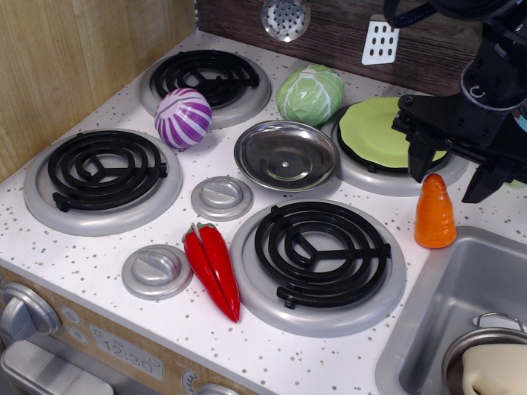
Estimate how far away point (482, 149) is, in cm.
41.8
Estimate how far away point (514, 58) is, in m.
0.33
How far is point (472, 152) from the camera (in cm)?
41.9
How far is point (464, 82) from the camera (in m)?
0.36
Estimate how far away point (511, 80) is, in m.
0.34
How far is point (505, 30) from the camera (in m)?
0.28
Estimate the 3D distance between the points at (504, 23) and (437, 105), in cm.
13.3
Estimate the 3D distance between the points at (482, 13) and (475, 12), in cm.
0.6
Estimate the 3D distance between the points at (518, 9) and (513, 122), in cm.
13.8
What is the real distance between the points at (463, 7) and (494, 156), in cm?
19.0
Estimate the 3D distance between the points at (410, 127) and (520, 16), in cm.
15.2
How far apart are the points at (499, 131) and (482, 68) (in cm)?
6.3
